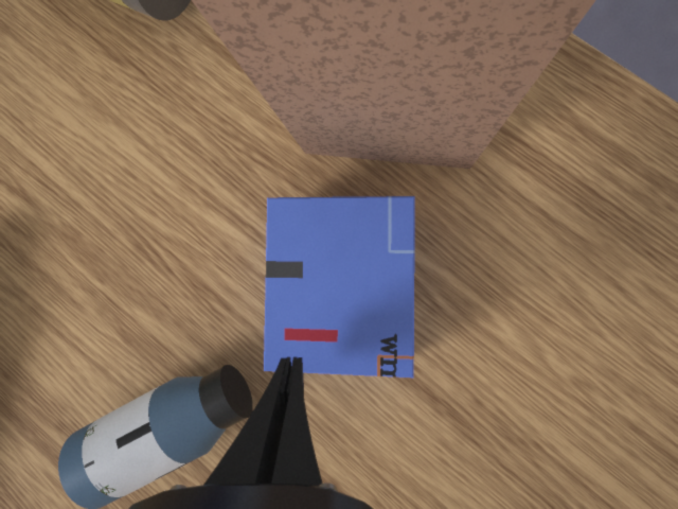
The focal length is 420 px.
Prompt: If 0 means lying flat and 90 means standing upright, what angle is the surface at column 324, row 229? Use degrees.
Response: 0°

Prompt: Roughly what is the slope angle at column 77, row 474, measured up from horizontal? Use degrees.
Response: 4°

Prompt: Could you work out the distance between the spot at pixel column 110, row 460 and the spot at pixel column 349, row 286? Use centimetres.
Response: 15 centimeters

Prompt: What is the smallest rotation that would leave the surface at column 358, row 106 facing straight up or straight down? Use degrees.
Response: 90°

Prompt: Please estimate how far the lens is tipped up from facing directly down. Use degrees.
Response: 8°

